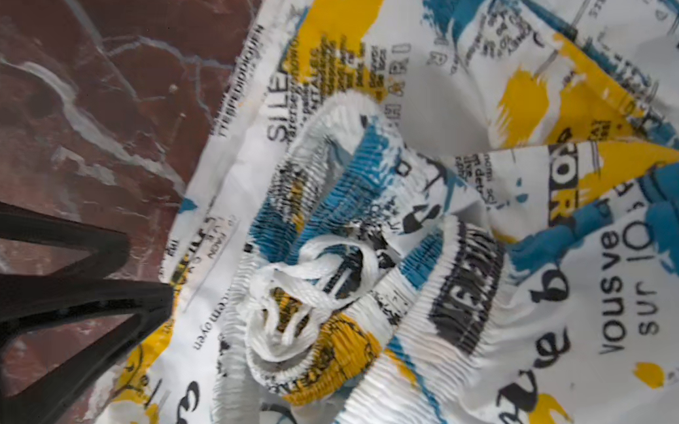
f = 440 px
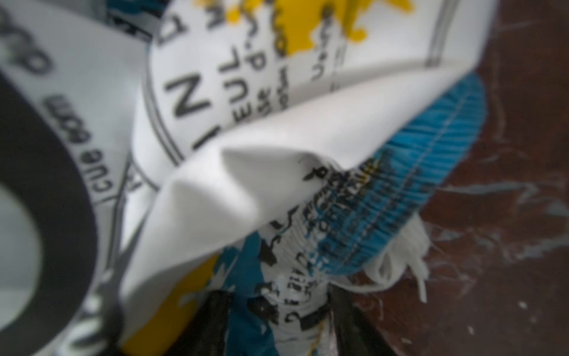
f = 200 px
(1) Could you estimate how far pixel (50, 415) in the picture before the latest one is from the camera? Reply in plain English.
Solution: Roughly 14.4 centimeters.
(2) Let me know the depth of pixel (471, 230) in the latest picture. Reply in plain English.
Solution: About 7.2 centimeters from the camera.
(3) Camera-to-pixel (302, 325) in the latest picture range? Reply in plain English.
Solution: The depth is 8.7 centimeters.
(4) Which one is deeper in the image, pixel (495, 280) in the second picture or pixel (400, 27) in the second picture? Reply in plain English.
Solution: I'd go with pixel (495, 280) in the second picture.
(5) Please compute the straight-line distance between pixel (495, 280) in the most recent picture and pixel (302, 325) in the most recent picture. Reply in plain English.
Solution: About 7.4 centimeters apart.
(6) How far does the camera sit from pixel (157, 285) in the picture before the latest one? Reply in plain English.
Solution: Its depth is about 17.4 centimeters.
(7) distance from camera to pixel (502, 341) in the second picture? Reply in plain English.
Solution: Looks like 7.2 centimeters.
